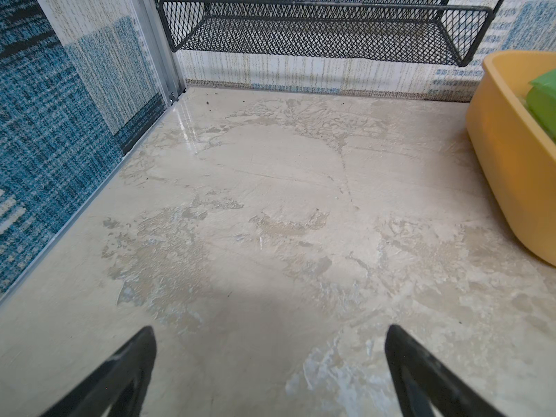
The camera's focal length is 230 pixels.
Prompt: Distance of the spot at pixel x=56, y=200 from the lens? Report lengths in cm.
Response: 26.7 centimetres

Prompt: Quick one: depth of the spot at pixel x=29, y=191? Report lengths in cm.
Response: 23.9 centimetres

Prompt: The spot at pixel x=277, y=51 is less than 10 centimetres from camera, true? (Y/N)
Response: N

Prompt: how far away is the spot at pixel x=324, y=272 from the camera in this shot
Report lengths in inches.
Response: 7.1 inches

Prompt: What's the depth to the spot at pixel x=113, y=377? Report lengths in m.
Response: 0.069 metres

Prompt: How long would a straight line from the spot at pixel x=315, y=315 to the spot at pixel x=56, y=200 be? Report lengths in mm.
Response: 316 millimetres

